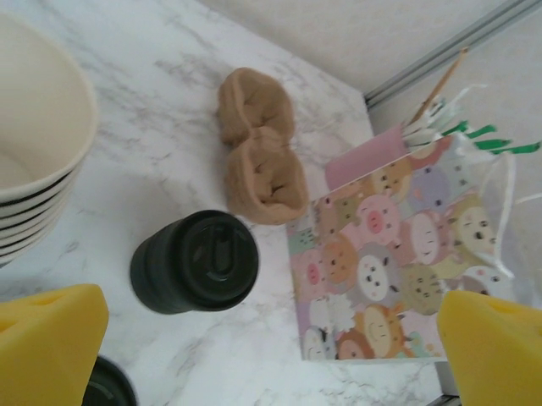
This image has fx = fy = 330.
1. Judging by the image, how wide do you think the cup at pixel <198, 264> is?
7.9 centimeters
